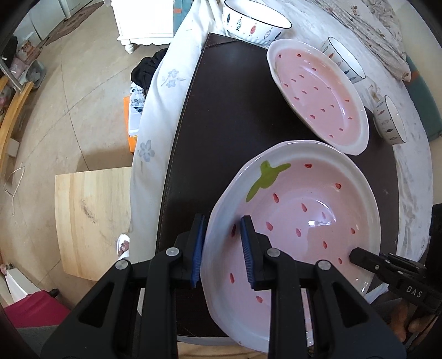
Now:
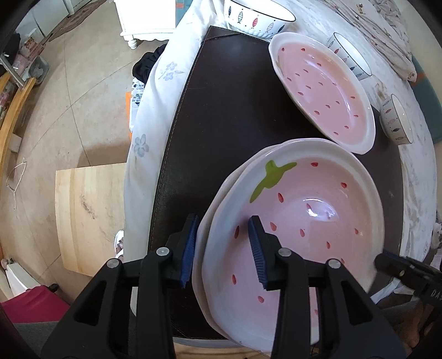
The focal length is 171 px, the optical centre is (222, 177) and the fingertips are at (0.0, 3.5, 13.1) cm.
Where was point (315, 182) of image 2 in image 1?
[309, 182]
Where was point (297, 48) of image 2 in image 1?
[293, 54]
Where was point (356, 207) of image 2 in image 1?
[351, 206]
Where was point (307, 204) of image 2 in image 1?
[302, 204]
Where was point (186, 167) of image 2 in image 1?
[191, 171]
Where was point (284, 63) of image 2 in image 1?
[281, 70]
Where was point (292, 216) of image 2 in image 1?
[288, 216]
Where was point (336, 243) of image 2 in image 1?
[332, 243]
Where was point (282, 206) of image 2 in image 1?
[277, 207]
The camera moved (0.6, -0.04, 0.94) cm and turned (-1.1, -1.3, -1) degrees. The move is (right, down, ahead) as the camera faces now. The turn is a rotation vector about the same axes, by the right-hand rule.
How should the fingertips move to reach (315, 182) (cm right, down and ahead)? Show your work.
Same point in image 1: (309, 182)
Lens distortion: too large to triangulate
Depth by eye ≈ 14.1 cm
Right of the camera ≈ 8.6 cm
Down from the camera ≈ 0.4 cm
From the fingertips = (right, down, depth) - fingertips = (8.6, 0.4, 14.1) - (0.0, 3.5, 13.1) = (8.6, -3.1, 1.0) cm
Between the fingers? no
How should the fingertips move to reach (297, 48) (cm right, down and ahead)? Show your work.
Same point in image 1: (293, 54)
Lens distortion: too large to triangulate
Depth by eye ≈ 18.0 cm
Right of the camera ≈ 11.2 cm
Down from the camera ≈ -19.2 cm
From the fingertips = (right, down, depth) - fingertips = (11.2, -19.2, 18.0) - (0.0, 3.5, 13.1) = (11.2, -22.7, 4.9) cm
Between the fingers? no
